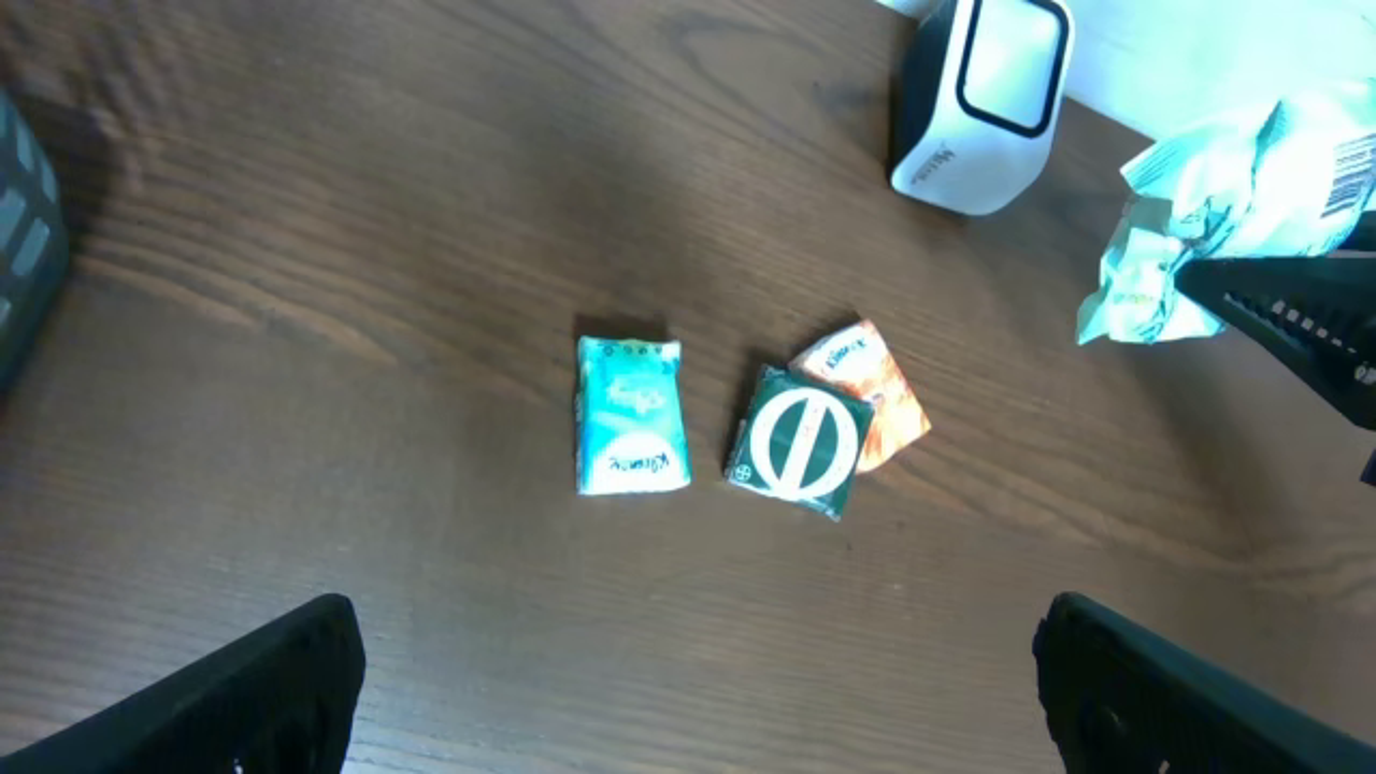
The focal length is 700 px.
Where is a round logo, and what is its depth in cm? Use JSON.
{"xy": [824, 409], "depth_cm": 36.0}
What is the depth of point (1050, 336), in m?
0.49
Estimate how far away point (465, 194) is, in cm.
36.2
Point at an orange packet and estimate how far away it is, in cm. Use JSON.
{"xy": [848, 362], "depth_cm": 38.9}
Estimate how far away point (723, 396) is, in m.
0.39
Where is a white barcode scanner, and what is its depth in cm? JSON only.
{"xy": [981, 78], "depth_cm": 41.6}
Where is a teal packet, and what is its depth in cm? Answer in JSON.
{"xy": [633, 439], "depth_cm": 33.0}
